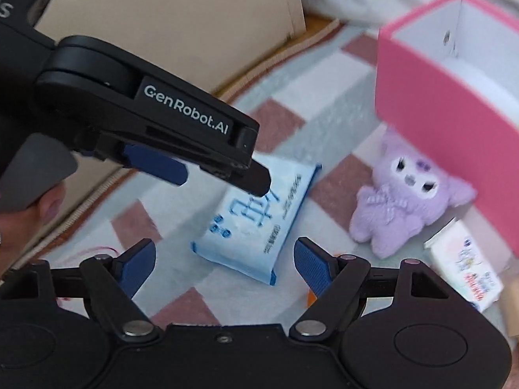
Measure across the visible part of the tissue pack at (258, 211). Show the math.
Actual size ≈ 6.8 cm
Endpoints: (223, 197), (292, 224)
Size in pixels = √((292 - 223)² + (224 - 197)²) = 74 px
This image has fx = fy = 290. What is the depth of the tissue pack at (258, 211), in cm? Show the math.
Distance from the camera = focal length × actual size / size in pixels = 290 × 6.8 / 74 = 26.6 cm
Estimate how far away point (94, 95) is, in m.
0.088
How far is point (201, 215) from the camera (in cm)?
29.6
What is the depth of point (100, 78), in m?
0.090
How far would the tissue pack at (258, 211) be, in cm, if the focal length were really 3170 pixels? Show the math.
Distance from the camera = focal length × actual size / size in pixels = 3170 × 6.8 / 74 = 291.3 cm
